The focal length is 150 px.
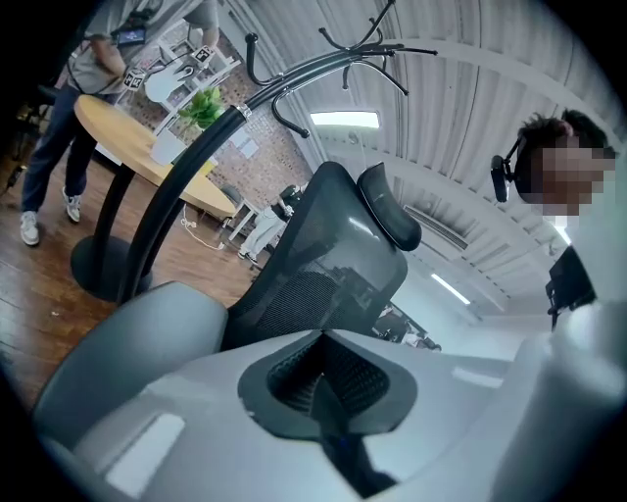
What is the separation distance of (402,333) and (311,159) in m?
4.259

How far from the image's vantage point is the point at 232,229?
291.6 cm

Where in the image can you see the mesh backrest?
(323, 256)

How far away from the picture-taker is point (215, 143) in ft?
0.711

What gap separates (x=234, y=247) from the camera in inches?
93.94

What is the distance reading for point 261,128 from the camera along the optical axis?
2188 mm

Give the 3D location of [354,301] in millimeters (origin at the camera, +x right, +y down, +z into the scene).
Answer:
(109, 145, 422)

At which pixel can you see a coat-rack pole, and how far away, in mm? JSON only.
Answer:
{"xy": [197, 168], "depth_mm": 228}

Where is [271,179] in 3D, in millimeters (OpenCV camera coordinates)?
(-988, -1588, 2945)

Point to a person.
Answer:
(59, 119)

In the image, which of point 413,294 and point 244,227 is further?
point 413,294

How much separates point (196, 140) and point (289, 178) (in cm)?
338.2

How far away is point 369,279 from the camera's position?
1.472ft

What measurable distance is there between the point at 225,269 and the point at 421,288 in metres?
4.583

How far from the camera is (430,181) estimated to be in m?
1.752

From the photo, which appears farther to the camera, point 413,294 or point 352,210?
point 413,294

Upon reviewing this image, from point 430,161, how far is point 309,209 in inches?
94.36

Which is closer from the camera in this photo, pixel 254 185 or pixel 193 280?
pixel 193 280

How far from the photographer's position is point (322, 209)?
34.3cm

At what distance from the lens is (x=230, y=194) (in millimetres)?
2419
